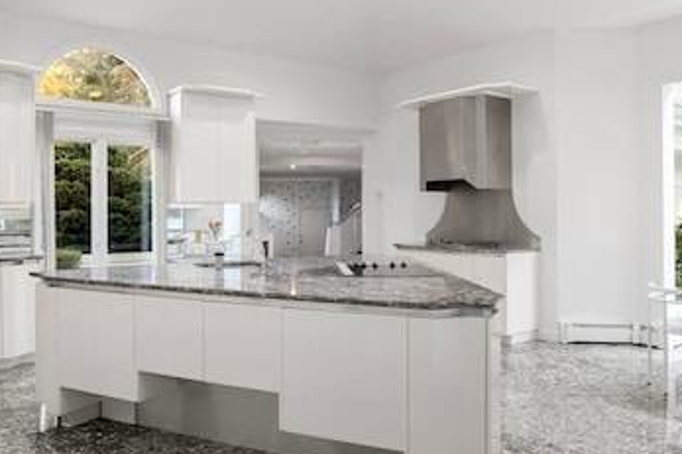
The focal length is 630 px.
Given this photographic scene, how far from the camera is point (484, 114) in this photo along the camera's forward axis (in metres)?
5.82

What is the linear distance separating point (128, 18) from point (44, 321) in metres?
3.29

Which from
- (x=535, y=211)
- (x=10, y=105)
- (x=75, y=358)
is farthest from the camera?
(x=535, y=211)

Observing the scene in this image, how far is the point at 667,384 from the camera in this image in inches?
157

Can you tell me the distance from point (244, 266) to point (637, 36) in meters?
4.25

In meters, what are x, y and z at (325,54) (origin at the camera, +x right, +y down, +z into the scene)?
(-0.18, -1.94, 6.93)

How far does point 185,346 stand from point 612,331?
13.7 feet

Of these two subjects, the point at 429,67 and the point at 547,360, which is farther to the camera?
the point at 429,67

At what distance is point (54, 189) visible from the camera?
5509 millimetres

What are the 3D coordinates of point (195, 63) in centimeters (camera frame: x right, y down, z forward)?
(-148, -166, 629)

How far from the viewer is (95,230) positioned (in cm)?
570

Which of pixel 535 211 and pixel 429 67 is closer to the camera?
pixel 535 211

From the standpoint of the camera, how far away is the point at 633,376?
14.9 ft

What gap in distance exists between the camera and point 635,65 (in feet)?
18.7

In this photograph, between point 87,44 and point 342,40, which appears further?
point 342,40

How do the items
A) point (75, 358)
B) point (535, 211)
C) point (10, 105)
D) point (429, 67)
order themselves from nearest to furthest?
point (75, 358) < point (10, 105) < point (535, 211) < point (429, 67)

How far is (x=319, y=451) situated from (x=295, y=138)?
5218mm

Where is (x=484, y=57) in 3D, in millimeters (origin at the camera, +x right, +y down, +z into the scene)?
(1467, -1741, 6378)

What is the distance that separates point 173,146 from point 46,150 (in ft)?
3.64

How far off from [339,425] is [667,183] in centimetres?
431

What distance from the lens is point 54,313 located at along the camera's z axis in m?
3.41

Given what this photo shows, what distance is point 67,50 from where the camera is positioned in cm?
553

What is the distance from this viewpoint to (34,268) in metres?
4.88
